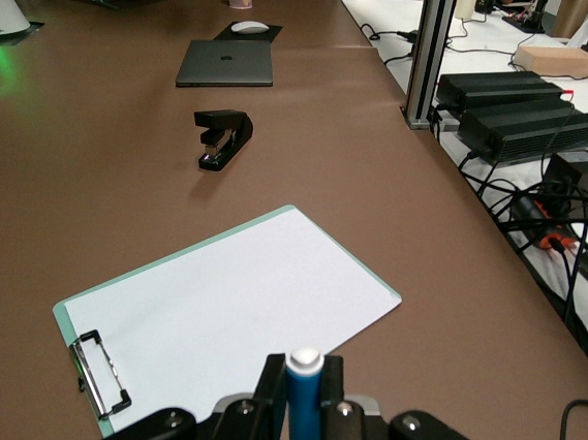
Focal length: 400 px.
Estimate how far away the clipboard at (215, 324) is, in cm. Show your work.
Actual size ≈ 30.9 cm
Edges: (81, 382), (361, 263)
Size in the image = √((361 - 81)² + (382 - 263)²) = 304 px
Distance = focal length · actual size / size in the image = 400 · 30.9 / 304 = 40.7 cm
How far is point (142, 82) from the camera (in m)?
0.876
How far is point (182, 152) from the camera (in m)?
0.666
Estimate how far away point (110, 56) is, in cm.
98.5
